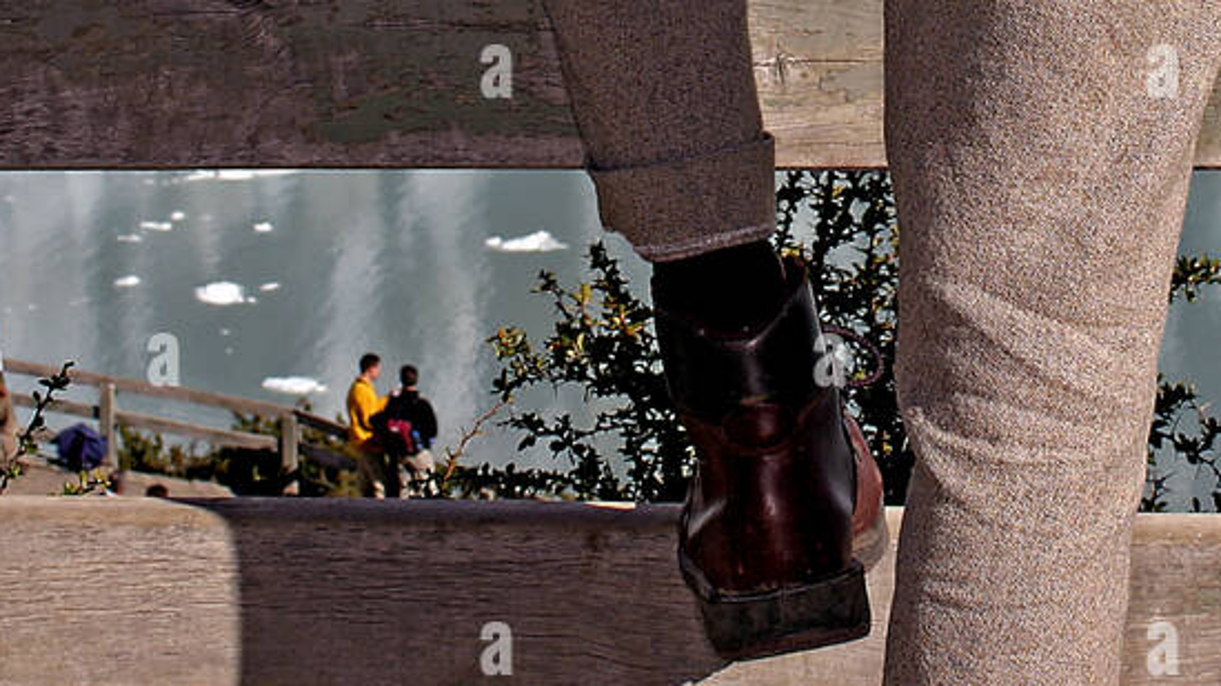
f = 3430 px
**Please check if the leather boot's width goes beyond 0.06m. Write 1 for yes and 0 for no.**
1

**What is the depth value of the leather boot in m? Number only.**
1.90

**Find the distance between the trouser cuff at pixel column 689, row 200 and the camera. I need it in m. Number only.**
1.86

